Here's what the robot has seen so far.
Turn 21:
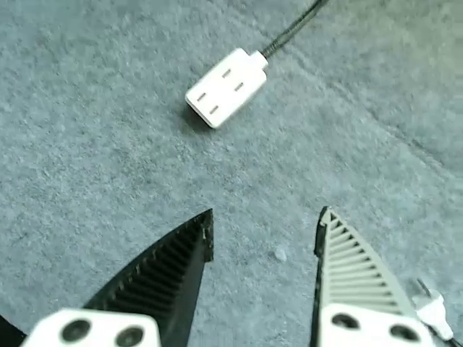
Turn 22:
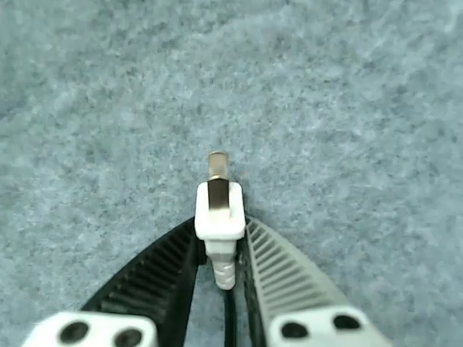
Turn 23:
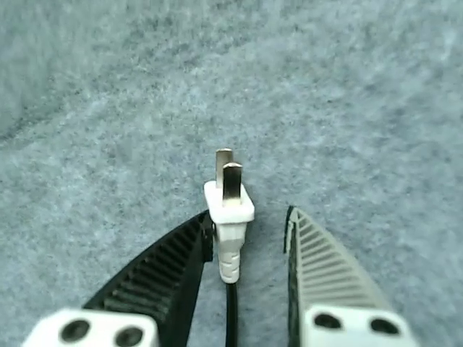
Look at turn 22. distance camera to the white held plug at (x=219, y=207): 0.105 meters
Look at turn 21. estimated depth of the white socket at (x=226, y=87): 0.204 meters
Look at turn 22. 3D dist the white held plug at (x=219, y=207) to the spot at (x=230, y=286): 0.039 meters
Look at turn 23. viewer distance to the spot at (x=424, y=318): 0.129 meters
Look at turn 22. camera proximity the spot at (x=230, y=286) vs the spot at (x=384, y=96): The spot at (x=384, y=96)
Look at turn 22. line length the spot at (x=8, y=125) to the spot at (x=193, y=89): 0.068 meters
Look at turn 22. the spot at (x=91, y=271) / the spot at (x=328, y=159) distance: 0.102 meters
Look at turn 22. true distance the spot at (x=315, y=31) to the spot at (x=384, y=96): 0.029 meters
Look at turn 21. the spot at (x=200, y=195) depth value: 0.237 meters
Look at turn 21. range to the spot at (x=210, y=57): 0.223 meters
